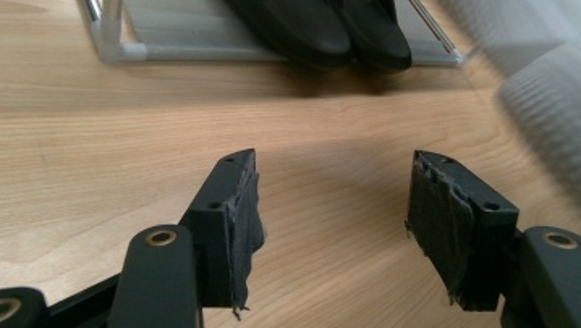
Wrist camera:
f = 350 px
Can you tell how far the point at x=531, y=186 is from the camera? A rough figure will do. 42 centimetres
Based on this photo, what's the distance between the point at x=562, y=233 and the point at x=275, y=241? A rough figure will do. 17 centimetres
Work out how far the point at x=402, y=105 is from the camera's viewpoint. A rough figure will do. 38 centimetres
